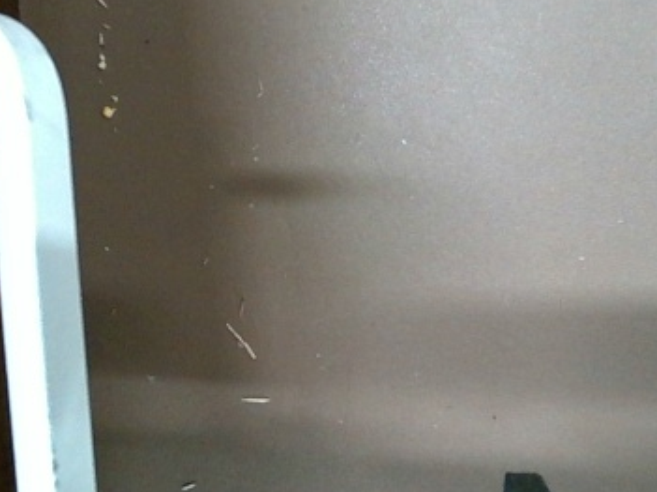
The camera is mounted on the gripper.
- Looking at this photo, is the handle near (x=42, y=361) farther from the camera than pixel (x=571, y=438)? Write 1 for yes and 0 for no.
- 0
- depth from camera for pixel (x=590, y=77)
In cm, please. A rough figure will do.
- Maybe 23 cm.
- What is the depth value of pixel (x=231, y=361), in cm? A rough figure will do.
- Its depth is about 28 cm.
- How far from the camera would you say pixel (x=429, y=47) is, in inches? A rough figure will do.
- It's about 10 in away.
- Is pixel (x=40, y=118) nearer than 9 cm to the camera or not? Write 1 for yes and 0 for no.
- 0
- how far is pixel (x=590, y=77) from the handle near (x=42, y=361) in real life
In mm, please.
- Straight line: 186 mm.
